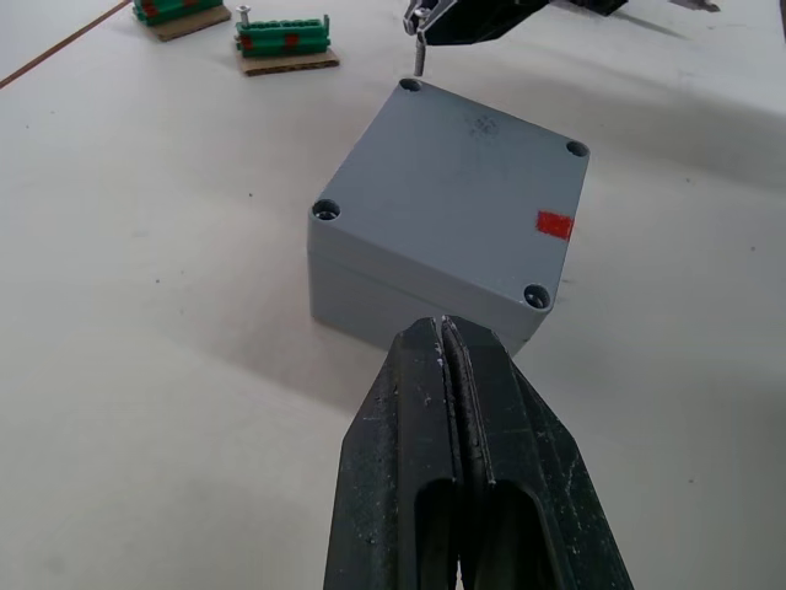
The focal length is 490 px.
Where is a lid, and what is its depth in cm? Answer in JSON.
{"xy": [455, 183], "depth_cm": 14.8}
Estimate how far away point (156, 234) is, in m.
0.189
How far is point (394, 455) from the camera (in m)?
0.062
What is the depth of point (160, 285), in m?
0.178
